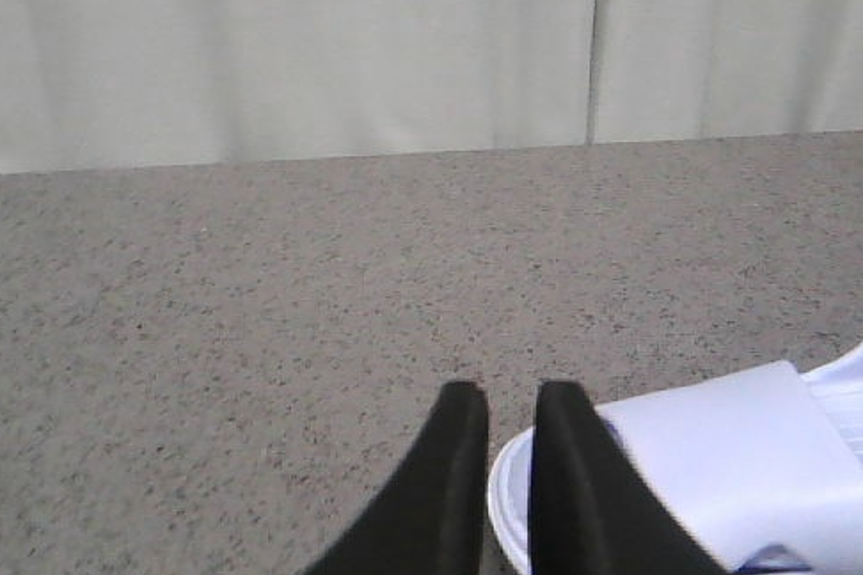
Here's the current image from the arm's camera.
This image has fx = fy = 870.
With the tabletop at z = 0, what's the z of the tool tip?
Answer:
The drop is 19 centimetres.
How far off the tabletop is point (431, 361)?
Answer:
Its height is 0 centimetres.
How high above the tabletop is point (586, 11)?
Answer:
It's 10 centimetres up.
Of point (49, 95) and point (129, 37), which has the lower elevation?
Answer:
Point (49, 95) is lower.
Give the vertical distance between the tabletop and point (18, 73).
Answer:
It's 6 centimetres up.
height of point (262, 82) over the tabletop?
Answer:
It's 5 centimetres up.
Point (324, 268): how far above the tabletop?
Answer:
It's 0 centimetres up.
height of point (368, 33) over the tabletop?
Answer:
Its height is 8 centimetres.
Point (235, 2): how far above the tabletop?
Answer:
It's 10 centimetres up.
